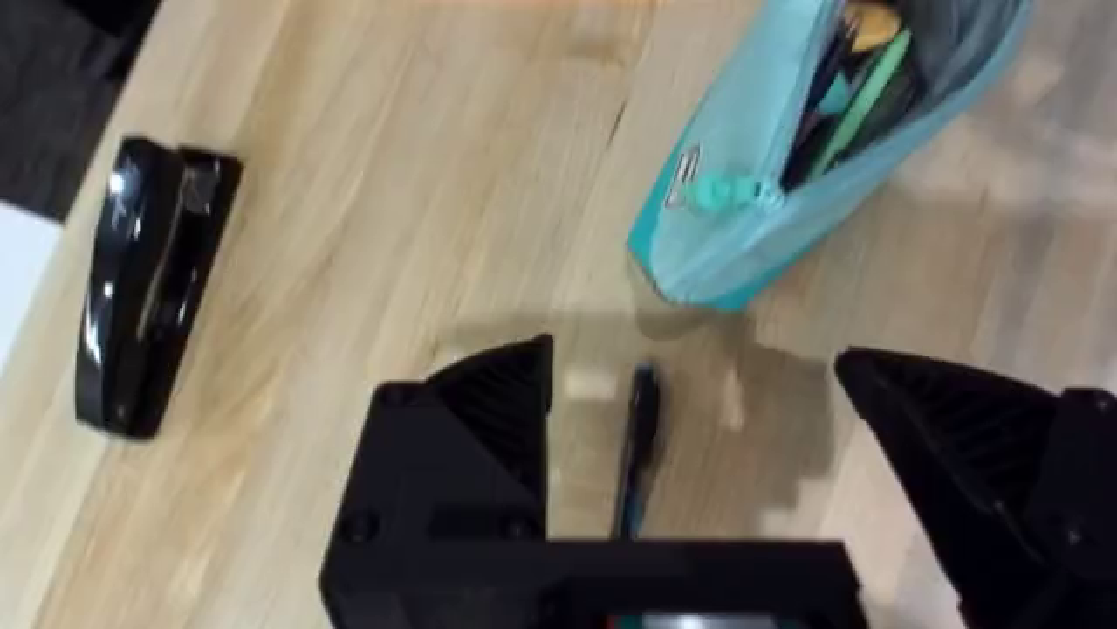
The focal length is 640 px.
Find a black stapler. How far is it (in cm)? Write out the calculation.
Pixel: (150, 278)
Endpoints: (102, 429), (183, 147)
Apparent size = sqrt((183 - 102)**2 + (429 - 147)**2) = 293 px
Physical size ~ 16.7 cm
Distance from the camera = focal length * physical size / apparent size = 640 * 16.7 / 293 = 36.5 cm
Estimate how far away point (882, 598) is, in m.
0.339
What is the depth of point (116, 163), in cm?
34.4
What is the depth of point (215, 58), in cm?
41.5
